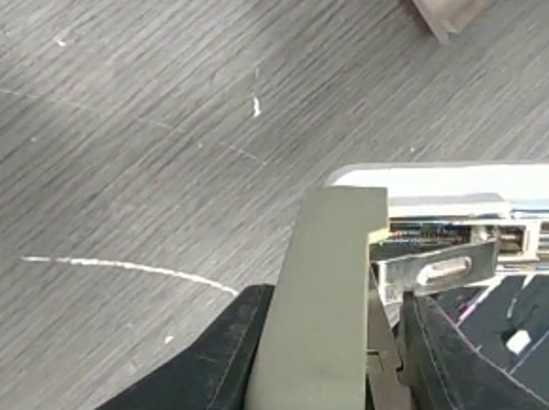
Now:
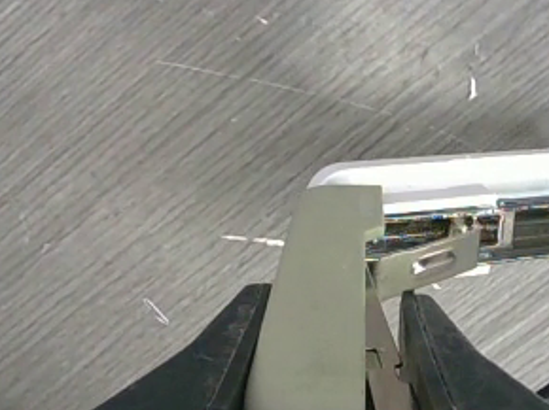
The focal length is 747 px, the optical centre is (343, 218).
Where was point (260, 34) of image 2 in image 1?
[58, 56]
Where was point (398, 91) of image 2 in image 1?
[191, 110]
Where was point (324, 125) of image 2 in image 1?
[123, 143]
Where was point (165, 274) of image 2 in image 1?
out of view
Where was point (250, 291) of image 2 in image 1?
on the gripper
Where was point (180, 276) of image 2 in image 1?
out of view
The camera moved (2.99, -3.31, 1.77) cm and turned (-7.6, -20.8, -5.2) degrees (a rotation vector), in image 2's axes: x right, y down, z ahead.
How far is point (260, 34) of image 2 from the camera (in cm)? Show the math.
Same point in image 1: (58, 56)
Lens distortion: small
Corrected for the turn = (58, 56) rotated by (7.6, 20.8, 5.2) degrees = (356, -51)
Parallax in x = 356 - 260 = 96 px
Pixels from centre = 356 - 343 = 13 px
Depth = (focal length × move right - pixels from centre × move ahead) / parallax = (747 × 2.99 - 13 × 1.77) / 96 = (2233.53 - 23.01) / 96 = 2210.52 / 96 = 23.0 cm
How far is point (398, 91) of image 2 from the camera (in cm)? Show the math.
Same point in image 1: (191, 110)
Lens distortion: small
Corrected for the turn = (191, 110) rotated by (7.6, 20.8, 5.2) degrees = (480, 5)
Parallax in y = 5 - 91 = -86 px
Pixels from centre = 5 - 218 = -213 px
Depth = (focal length × move down - pixels from centre × move ahead) / parallax = (747 × (-3.31) - (-213) × 1.77) / (-86) = (-2472.57 - (-377.01)) / (-86) = -2095.56 / (-86) = 24.4 cm
